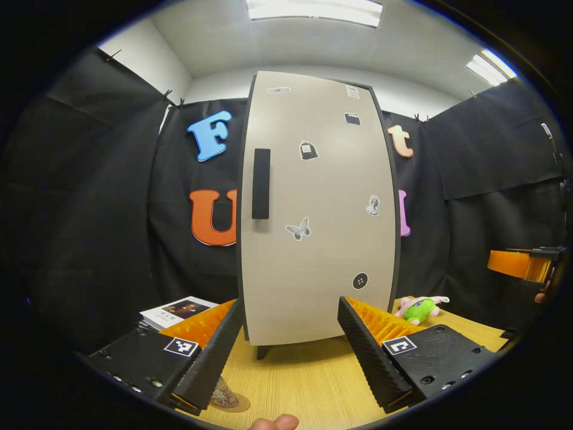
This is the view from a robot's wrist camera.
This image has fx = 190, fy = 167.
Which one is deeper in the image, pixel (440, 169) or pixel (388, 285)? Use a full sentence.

Seen from the camera, of pixel (388, 285) and pixel (440, 169) the further one is pixel (440, 169).

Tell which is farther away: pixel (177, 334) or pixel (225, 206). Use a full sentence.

Between pixel (177, 334) and pixel (225, 206), the greater distance from the camera belongs to pixel (225, 206).

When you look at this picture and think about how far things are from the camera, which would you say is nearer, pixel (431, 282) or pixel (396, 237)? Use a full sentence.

In the comparison between pixel (431, 282) and pixel (396, 237), the closer to the camera is pixel (396, 237).

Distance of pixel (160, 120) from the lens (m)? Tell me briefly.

Pixel (160, 120) lies at roughly 0.800 m from the camera.

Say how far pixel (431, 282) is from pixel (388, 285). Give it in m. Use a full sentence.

The actual distance between pixel (431, 282) and pixel (388, 285) is close to 0.849 m.

